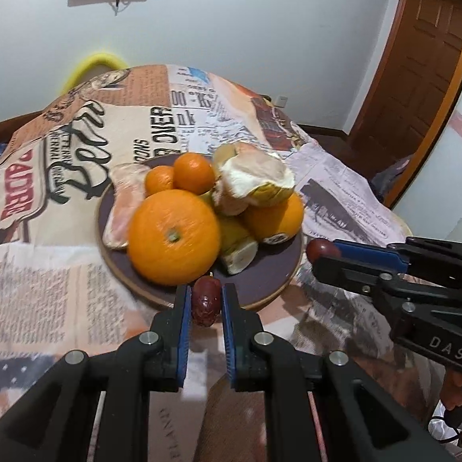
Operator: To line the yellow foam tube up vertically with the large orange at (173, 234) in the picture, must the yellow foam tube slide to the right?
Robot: yes
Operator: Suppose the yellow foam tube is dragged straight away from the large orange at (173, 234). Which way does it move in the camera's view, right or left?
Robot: left
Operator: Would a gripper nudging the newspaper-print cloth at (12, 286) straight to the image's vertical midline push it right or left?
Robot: right
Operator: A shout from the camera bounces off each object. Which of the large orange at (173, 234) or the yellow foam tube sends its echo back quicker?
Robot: the large orange
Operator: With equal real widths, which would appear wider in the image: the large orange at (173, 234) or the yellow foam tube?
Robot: the large orange
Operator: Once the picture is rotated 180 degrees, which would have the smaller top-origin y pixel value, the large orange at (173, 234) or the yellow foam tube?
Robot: the large orange
